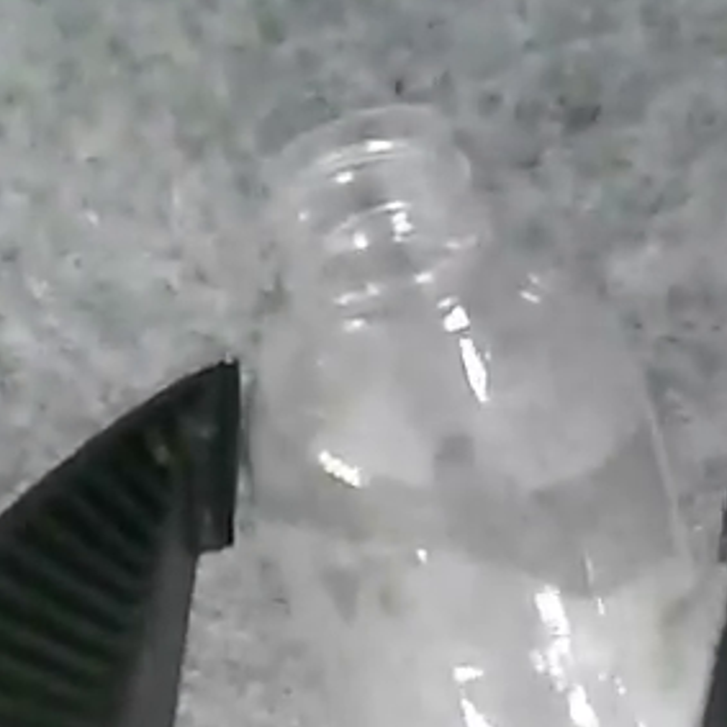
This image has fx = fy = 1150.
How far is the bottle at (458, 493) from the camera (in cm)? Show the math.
Physical span ≈ 4.9 cm
Opposite edges: (272, 559), (653, 425)
Span in the image = √((653 − 272)² + (559 − 425)²) = 404 px
Distance from the camera = focal length × physical span / span in the image = 1150 × 4.9 / 404 = 13.9 cm
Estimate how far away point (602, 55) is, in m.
0.124
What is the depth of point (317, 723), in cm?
16.2
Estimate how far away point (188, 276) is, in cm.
13.5
